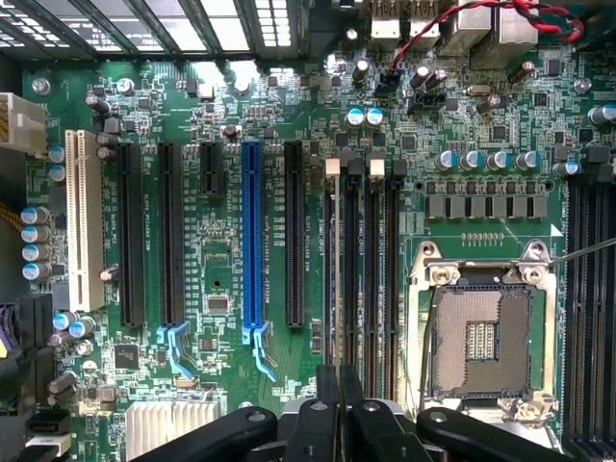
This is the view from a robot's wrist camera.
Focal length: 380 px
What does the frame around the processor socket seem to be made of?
It seems to be made of shiny, silver-coloured metal.

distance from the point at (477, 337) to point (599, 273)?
Around 6.8 centimetres, point to point.

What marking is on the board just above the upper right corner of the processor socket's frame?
A small white triangle

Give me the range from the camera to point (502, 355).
Point (502, 355) sits about 19.3 centimetres away.

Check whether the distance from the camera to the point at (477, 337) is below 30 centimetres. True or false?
True

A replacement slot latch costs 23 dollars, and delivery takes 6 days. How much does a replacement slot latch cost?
23 dollars

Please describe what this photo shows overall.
A green computer motherboard is seen from above, with a row of expansion slots on the left, memory slots in the middle and on the right, and an empty-looking processor socket at the lower right. Black gripper fingers reach in from the bottom edge. A twisted red and black wire crosses the top right, near the metal ports.

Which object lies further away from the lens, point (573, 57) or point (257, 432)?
Point (573, 57) is deeper.

